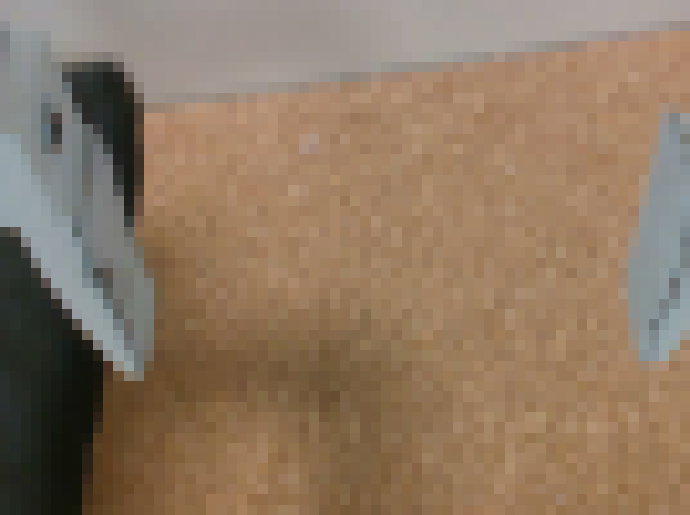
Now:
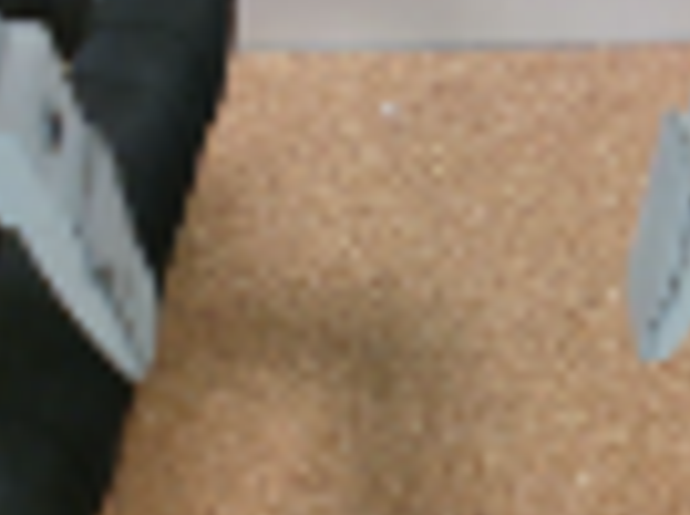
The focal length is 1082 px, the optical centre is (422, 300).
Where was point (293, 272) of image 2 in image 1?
[235, 310]
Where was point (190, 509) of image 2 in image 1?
out of view
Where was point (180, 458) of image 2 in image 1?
[152, 491]
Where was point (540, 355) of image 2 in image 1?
[463, 360]
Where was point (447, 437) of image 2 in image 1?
[387, 444]
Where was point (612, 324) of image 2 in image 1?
[524, 324]
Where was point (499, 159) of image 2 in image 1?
[413, 182]
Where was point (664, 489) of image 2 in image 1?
[578, 468]
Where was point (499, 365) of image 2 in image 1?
[427, 374]
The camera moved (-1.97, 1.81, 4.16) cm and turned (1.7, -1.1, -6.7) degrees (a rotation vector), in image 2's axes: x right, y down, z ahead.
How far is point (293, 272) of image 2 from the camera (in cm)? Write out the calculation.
Same point in image 1: (235, 310)
Lens distortion: small
With the camera's turn undone = (235, 310) rotated by (-1.7, 1.1, 6.7) degrees = (254, 321)
Disparity in y = 321 - 272 = 49 px
Pixels from centre = 321 - 300 = 21 px
Depth = (focal length · move down - pixels from centre · move ahead) / disparity = (1082 · 1.81 - 21 · 4.16) / 49 = (1958.42 - 87.36) / 49 = 1871.06 / 49 = 38.2 cm
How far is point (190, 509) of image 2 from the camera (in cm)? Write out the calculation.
Same point in image 1: out of view, so can't triangulate
Depth ≈ 32.9 cm
